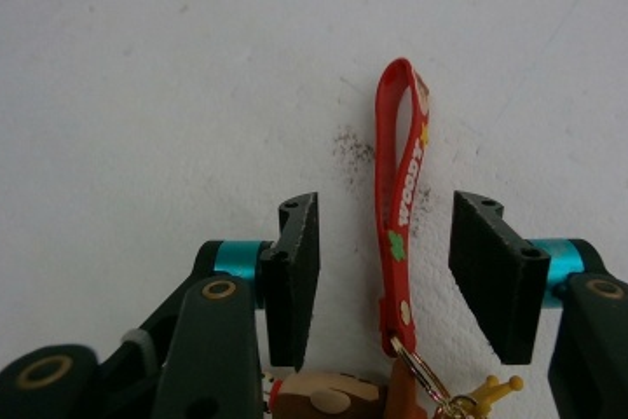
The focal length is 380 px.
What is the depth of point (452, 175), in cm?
15.0
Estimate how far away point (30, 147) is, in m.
0.156
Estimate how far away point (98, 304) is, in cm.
14.0
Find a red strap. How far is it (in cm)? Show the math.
Pixel: (395, 182)
Endpoints: (402, 58), (402, 341)
Span in the image = 341 - 58 = 283 px
Real span ~ 10.4 cm
Depth = focal length * real span / span in the image = 380 * 10.4 / 283 = 14.0 cm
